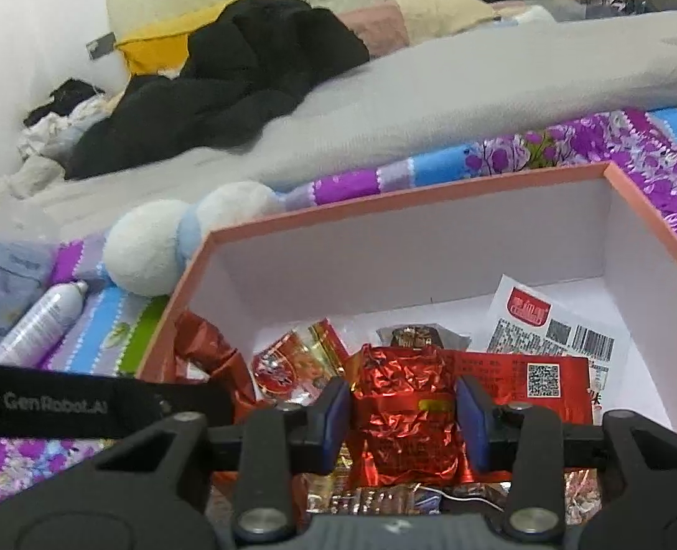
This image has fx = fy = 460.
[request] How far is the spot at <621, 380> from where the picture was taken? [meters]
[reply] 0.281 meters
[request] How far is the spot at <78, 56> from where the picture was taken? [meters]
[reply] 1.729 meters
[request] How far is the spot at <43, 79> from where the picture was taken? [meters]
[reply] 1.708 meters
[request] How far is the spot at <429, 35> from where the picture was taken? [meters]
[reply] 0.969 meters
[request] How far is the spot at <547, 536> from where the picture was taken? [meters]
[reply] 0.050 meters
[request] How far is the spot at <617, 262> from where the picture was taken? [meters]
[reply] 0.315 meters
